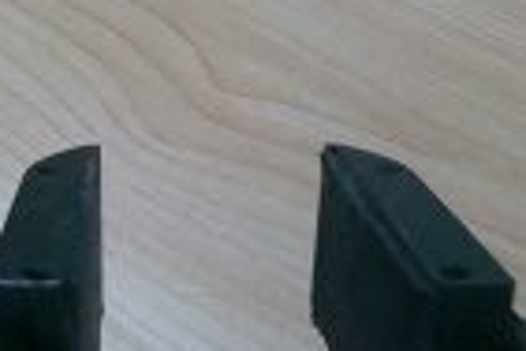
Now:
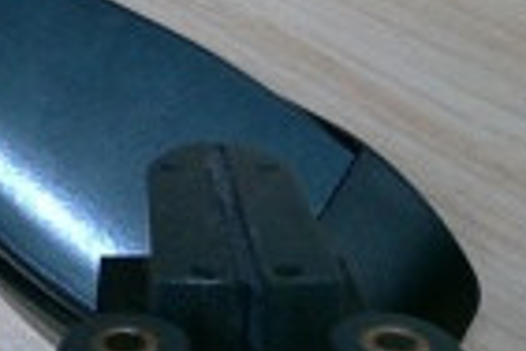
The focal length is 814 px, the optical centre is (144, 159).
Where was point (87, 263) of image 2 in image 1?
out of view
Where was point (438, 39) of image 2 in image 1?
[179, 288]
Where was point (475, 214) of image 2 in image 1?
out of view
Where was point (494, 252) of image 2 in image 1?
out of view
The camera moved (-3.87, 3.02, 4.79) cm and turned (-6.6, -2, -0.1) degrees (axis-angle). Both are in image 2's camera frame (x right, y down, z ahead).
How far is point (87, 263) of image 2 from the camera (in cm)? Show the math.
Same point in image 1: out of view, so can't triangulate
Depth by eye: about 11.3 cm
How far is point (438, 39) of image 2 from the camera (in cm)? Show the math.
Same point in image 1: (179, 288)
Lens distortion: small
Corrected for the turn = (179, 288) rotated by (6.6, 2, 0.1) degrees = (207, 193)
Parallax in x = 207 - 438 = -231 px
Pixels from centre = 207 - 144 = 63 px
Depth = (focal length * move right - pixels from centre * move ahead) / parallax = (814 * (-3.87) - 63 * 4.79) / (-231) = (-3150.18 - 301.77) / (-231) = -3451.95 / (-231) = 14.9 cm
